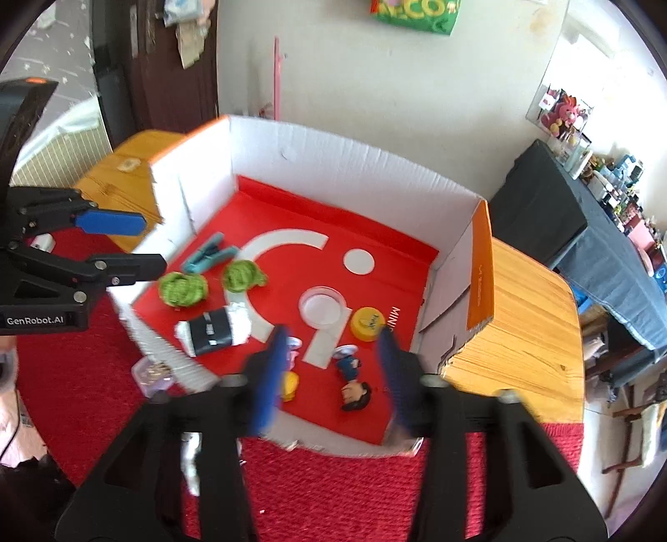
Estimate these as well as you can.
- Is it the surface at x=351, y=242 or the surface at x=240, y=312 that's closer to the camera?
- The surface at x=240, y=312.
- Is it the surface at x=350, y=104 or the surface at x=299, y=344 that's closer to the camera?
- The surface at x=299, y=344.
- Is it the surface at x=254, y=347 or the surface at x=381, y=140 that's closer to the camera?
- The surface at x=254, y=347.
- The surface at x=381, y=140 to the surface at x=350, y=104, how far? Use cm.
- 25.2 centimetres.
- Please verify whether the lens is less than 70 centimetres from the surface at x=515, y=185. (Y/N)
- N.
- how far apart the surface at x=515, y=185 and the surface at x=240, y=312
Use cm.
- 123.1 centimetres.
